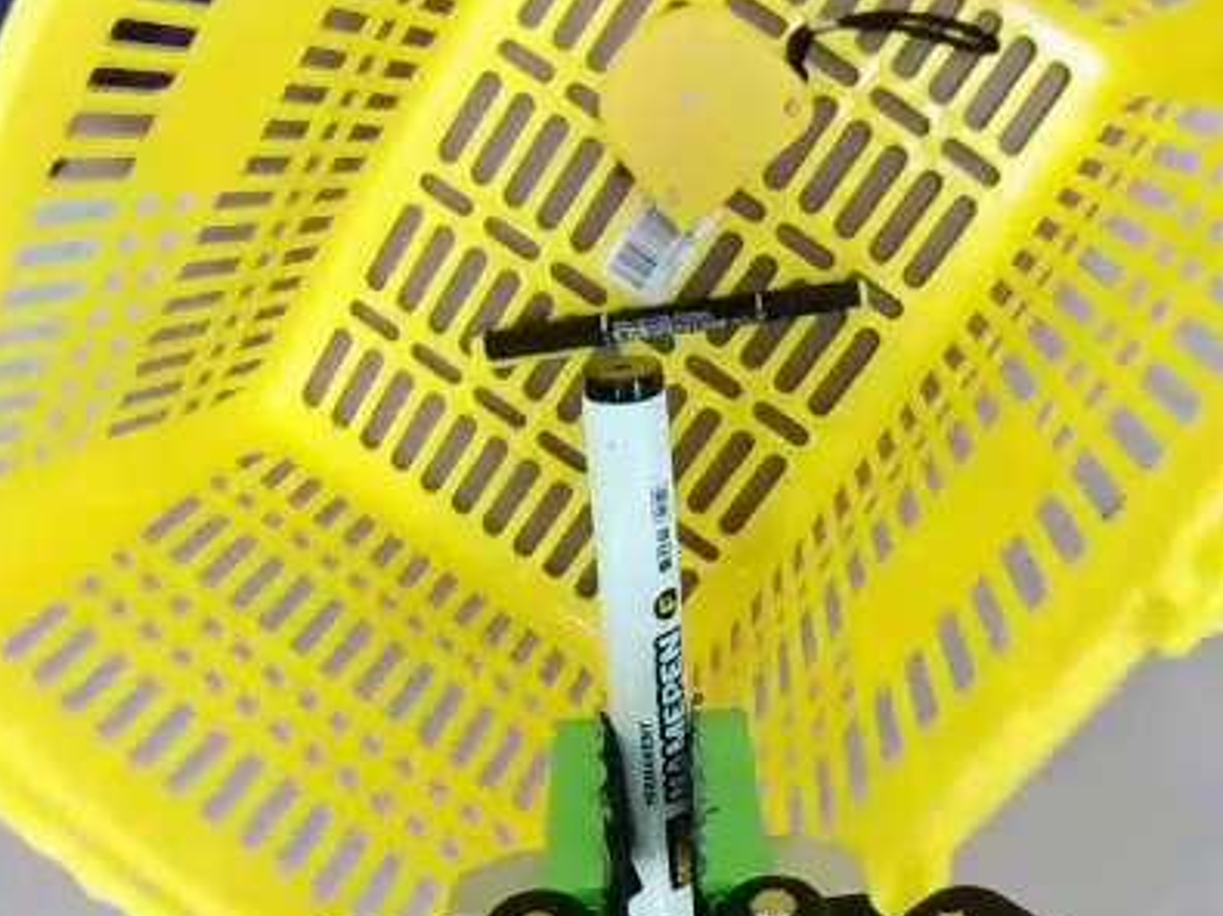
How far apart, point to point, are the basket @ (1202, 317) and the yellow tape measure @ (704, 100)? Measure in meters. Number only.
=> 0.170
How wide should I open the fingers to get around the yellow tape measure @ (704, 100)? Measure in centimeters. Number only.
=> 5.9
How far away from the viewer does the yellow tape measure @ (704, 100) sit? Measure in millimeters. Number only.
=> 328
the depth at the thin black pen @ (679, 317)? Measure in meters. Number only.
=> 0.363
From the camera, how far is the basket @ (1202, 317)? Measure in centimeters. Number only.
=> 20.7
